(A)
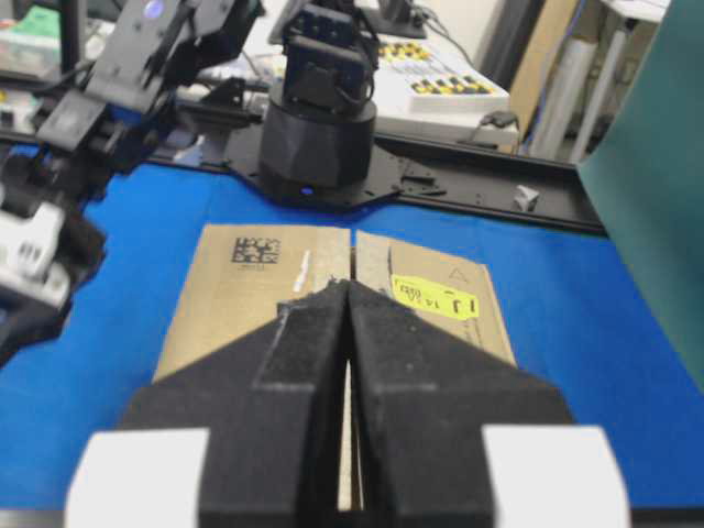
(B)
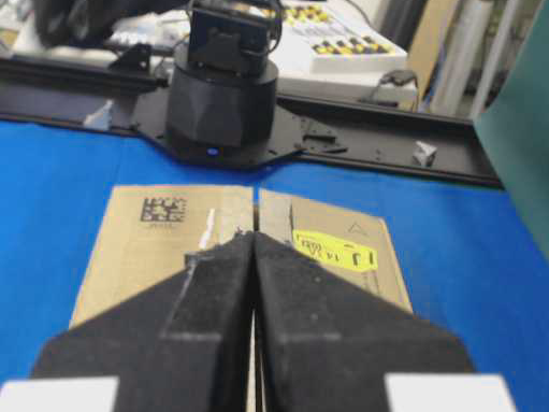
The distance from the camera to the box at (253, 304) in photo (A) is 434mm.
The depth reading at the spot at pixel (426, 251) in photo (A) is 518mm.
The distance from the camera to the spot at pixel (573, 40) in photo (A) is 2621mm.
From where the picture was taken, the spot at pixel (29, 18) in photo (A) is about 2746mm away.
